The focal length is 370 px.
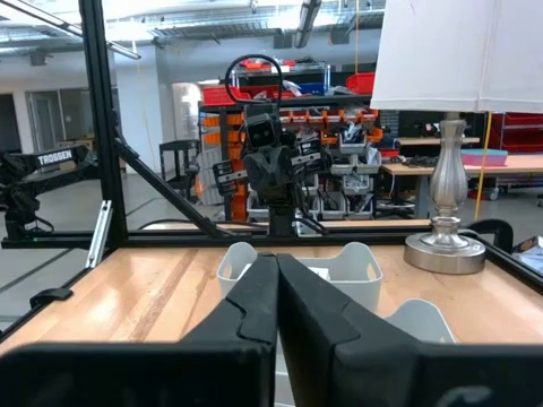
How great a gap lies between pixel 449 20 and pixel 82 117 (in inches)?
213.88

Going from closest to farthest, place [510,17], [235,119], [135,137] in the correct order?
1. [510,17]
2. [235,119]
3. [135,137]

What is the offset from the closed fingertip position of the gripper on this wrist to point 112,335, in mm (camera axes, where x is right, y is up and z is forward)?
(-204, -150, 339)

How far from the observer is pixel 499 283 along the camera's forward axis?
0.586 m

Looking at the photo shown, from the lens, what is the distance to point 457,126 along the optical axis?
0.618 m

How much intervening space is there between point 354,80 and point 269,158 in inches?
70.52

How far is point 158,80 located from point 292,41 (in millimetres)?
1838

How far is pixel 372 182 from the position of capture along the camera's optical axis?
227.3cm

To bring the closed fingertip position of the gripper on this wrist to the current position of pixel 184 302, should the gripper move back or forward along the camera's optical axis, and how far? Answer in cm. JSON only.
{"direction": "forward", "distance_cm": 42.6}

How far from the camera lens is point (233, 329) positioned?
0.203 feet

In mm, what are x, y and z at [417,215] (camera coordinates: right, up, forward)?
(980, -81, 2565)

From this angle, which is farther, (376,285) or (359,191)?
(359,191)

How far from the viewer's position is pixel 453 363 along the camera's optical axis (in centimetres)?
3.6

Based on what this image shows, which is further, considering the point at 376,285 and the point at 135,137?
the point at 135,137

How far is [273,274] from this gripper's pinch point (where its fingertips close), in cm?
2.2

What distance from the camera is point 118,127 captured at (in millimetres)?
738

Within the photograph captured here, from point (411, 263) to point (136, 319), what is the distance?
46.6 cm

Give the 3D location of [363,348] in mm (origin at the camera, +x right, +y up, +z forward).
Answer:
(14, -22, 56)

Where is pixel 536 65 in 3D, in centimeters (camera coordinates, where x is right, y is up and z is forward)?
(34.5, 18.1, 51.0)

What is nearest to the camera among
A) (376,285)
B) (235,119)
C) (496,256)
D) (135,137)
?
(376,285)

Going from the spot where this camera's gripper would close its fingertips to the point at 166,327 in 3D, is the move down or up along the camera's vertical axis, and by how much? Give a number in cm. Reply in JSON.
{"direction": "down", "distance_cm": 14.4}

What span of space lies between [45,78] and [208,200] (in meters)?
3.666

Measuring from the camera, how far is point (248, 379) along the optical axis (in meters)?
0.034

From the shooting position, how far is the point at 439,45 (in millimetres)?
525

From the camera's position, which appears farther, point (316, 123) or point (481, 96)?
point (316, 123)

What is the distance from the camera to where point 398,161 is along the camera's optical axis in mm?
2425

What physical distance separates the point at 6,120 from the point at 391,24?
5.766 metres
